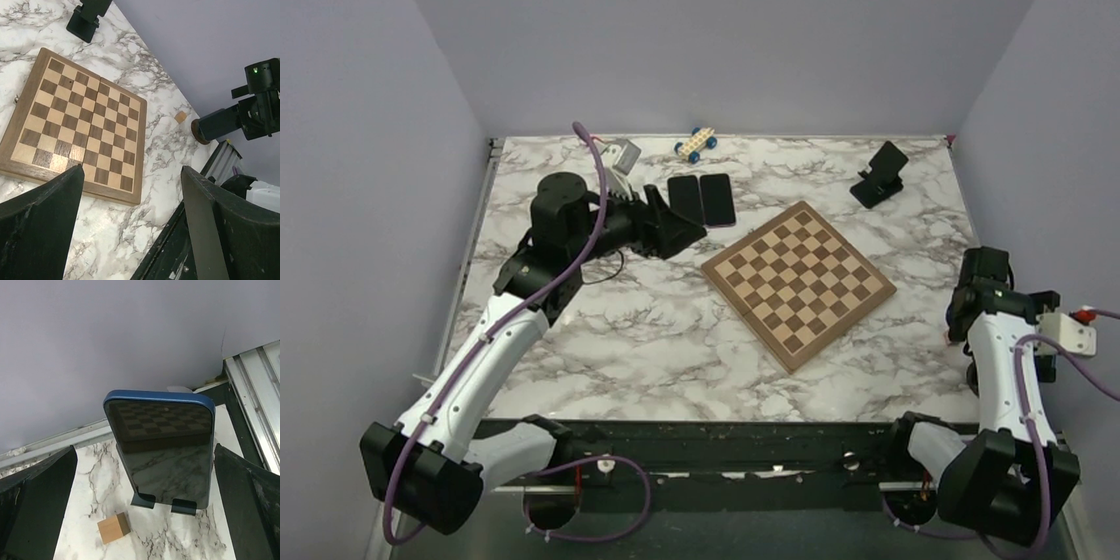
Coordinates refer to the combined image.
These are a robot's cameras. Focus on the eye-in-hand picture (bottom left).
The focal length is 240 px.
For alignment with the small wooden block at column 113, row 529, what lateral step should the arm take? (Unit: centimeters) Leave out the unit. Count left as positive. 3.9
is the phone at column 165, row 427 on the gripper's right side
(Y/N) Y
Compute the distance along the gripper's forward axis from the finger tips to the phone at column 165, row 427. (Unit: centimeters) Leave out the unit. 1.6
